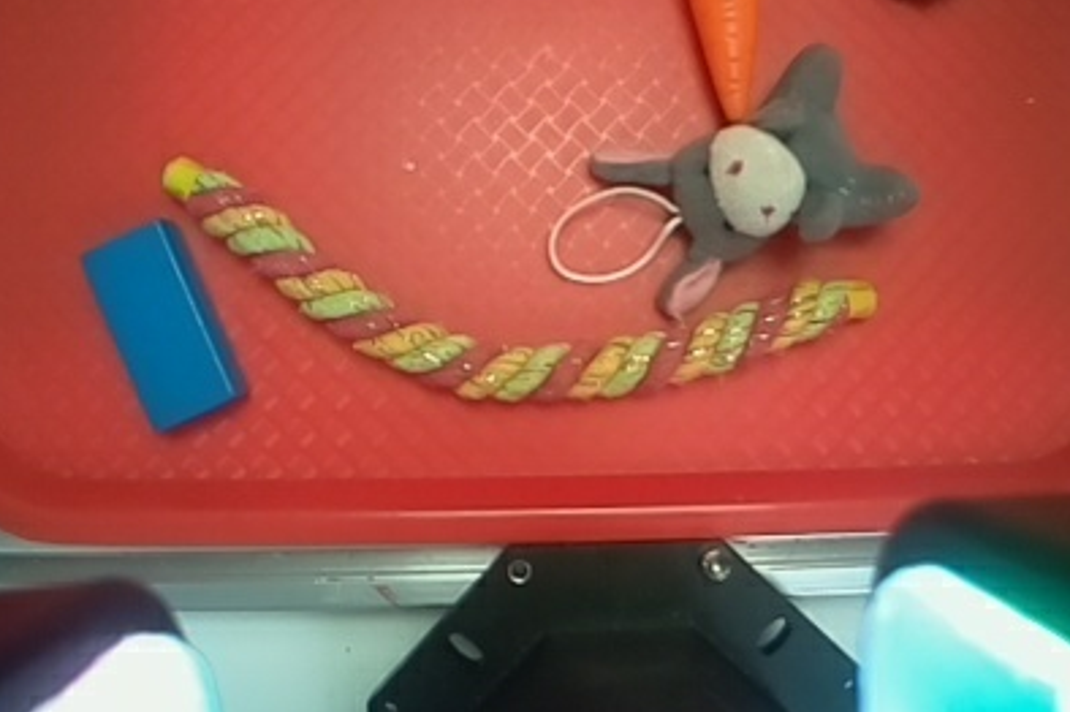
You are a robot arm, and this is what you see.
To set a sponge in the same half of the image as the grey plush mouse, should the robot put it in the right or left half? right
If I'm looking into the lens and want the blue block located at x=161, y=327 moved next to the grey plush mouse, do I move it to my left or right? left
